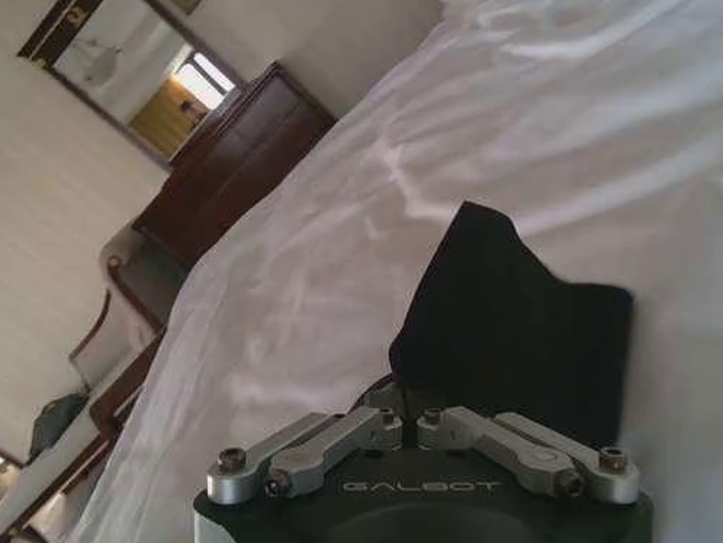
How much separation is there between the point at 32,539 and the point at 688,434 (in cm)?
405.7

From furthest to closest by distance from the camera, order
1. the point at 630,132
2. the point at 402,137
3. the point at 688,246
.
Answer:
the point at 402,137, the point at 630,132, the point at 688,246

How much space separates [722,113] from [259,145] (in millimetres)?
2792

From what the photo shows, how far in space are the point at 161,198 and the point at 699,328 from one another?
3046mm

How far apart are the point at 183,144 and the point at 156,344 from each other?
6.473ft

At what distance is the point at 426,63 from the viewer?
3.532ft

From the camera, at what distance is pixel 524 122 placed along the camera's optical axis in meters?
0.51

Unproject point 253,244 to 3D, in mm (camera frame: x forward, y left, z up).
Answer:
(1126, 212, 53)

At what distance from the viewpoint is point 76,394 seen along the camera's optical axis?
3555 mm

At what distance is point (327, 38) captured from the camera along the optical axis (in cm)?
322.4

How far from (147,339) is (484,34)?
261.9 cm

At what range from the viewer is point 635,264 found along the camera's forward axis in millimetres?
294

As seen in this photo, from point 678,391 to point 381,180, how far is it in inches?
22.14

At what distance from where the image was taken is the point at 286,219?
1.04 meters

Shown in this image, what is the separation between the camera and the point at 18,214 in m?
3.41

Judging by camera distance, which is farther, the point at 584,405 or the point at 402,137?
the point at 402,137

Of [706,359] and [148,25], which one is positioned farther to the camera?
[148,25]

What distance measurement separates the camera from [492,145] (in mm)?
529

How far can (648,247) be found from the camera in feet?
0.97

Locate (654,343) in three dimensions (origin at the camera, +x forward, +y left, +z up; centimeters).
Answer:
(24.6, -12.9, -3.2)

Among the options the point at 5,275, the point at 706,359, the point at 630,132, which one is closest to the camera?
the point at 706,359

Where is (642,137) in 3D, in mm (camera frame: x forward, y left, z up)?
(372, -187, 89)

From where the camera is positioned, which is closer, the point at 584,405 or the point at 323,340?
the point at 584,405
